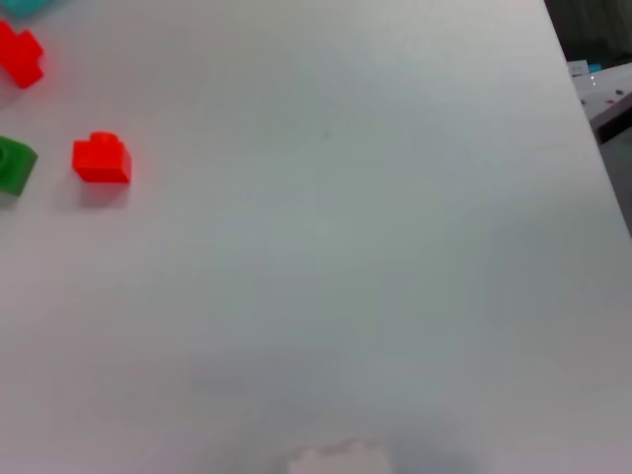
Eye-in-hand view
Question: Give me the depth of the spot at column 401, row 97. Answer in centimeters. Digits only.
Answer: 22.4

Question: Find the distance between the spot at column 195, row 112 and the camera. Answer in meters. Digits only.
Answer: 0.216

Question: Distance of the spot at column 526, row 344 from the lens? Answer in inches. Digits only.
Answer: 8.3

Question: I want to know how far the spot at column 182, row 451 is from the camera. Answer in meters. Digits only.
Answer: 0.193

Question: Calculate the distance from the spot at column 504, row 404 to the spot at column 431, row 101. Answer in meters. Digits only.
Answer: 0.111

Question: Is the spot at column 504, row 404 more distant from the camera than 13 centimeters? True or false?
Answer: true

